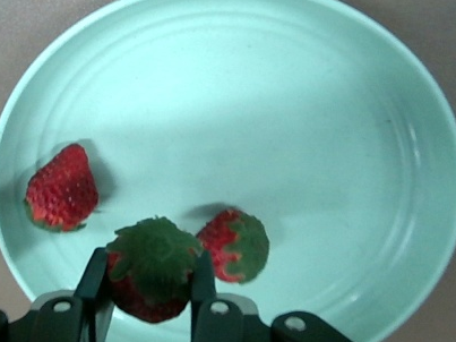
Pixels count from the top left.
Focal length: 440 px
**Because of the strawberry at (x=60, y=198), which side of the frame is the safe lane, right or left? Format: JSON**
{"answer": "right"}

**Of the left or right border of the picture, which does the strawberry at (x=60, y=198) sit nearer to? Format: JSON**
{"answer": "left"}

